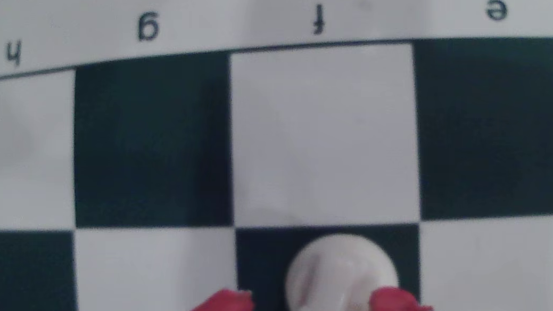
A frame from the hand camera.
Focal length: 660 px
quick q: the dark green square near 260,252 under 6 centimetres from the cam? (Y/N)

N

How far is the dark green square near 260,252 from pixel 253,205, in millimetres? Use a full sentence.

Pixel 253,205 lies at a distance from the dark green square near 260,252 of about 10 millimetres.

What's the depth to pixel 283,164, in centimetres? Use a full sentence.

From the viewpoint of this photo, pixel 283,164 is 13.5 centimetres away.

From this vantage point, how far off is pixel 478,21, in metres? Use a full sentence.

Along the camera's viewing axis, pixel 478,21 is 0.130 metres out.

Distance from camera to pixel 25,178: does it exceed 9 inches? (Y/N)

N

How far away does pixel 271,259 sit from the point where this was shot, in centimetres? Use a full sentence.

The camera is separated from pixel 271,259 by 13.4 centimetres.

